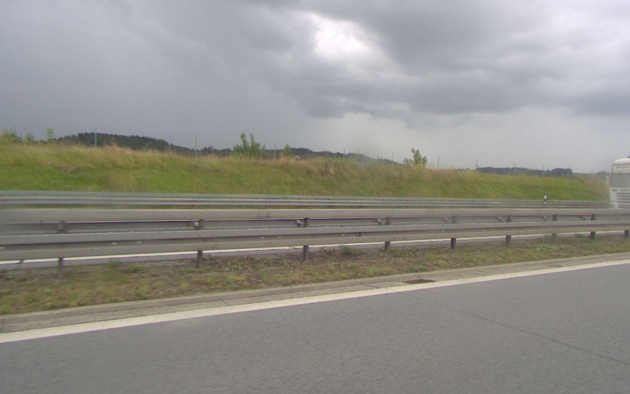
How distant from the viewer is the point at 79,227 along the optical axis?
6.62 meters

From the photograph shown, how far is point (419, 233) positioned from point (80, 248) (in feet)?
20.9

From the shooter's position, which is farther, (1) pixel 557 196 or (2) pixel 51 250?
(1) pixel 557 196

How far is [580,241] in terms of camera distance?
11961mm

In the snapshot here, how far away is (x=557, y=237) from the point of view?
1212cm

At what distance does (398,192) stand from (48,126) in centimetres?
2512

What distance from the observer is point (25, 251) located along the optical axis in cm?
577

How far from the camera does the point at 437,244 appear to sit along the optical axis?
1011 centimetres

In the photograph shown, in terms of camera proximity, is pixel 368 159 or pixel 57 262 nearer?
pixel 57 262

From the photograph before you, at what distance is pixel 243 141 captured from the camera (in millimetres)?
34689

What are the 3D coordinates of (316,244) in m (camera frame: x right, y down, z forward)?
(0.05, 0.99, 9.38)

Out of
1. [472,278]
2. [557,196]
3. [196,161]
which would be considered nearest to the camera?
[472,278]

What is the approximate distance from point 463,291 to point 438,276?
46.2 inches

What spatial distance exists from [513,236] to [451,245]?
3.34 m

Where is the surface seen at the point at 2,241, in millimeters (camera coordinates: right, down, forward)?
(-4031, 550, 5646)

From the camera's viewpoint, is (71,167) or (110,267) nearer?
(110,267)

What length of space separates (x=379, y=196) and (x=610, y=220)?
1637 centimetres

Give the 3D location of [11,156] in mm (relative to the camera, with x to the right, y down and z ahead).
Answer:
(-14806, -1918, 21326)

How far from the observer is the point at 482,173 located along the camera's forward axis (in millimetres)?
37921

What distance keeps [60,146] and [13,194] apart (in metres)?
5.33

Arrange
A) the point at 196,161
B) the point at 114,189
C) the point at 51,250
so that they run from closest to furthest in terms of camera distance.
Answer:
1. the point at 51,250
2. the point at 114,189
3. the point at 196,161

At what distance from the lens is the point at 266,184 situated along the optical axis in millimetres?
26342

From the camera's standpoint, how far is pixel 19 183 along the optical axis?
20.1m
